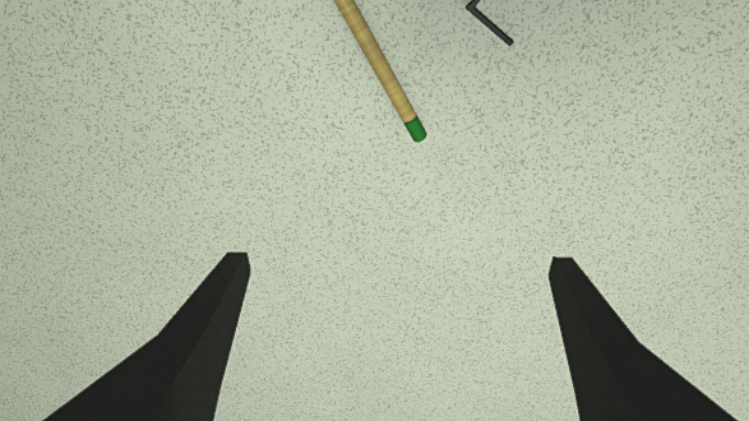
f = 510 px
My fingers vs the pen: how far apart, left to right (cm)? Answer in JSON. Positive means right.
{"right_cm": -1.9}
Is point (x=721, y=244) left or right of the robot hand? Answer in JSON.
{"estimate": "right"}
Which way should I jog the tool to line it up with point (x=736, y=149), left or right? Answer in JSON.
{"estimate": "right"}
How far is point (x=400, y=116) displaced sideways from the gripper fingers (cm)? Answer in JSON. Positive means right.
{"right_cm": -0.2}
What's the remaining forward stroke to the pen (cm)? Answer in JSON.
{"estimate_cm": 14.4}
